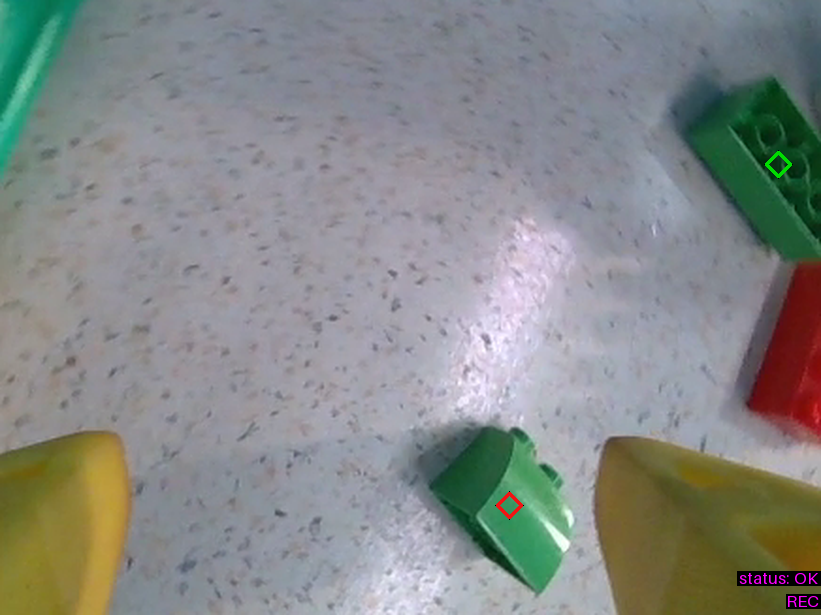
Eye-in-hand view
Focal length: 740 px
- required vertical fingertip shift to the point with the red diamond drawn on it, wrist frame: Down by 3.8 inches.
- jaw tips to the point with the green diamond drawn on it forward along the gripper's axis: 7.0 inches.
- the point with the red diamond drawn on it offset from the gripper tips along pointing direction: 3.2 inches.
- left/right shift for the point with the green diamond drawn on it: Right by 5.9 inches.
